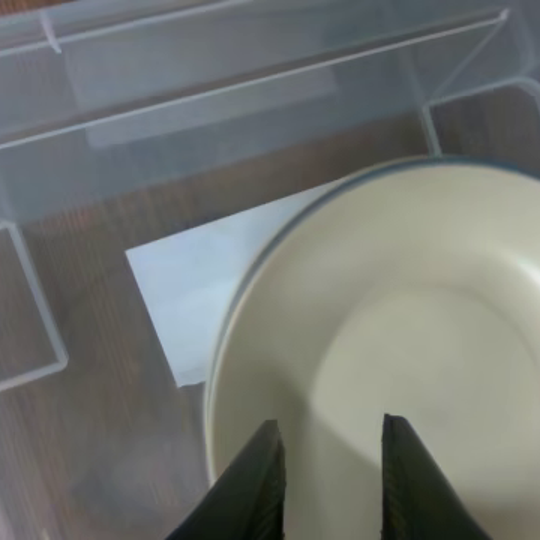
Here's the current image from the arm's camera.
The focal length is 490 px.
What lateral offset separates the white label near (183, 278) from the gripper's fingertips (cm)?

Left by 6.8 centimeters.

In the direction the gripper is pointing, how far off is the cream bowl near (476, 360) (cm)?

About 13.0 centimeters.

Does the TCP fall short of the white label near (183, 278) after 8.5 centimeters along its heading? Return a boolean.

True

How far should you strafe to line up with the cream bowl near (476, 360) (cm)?

Right by 7.6 centimeters.

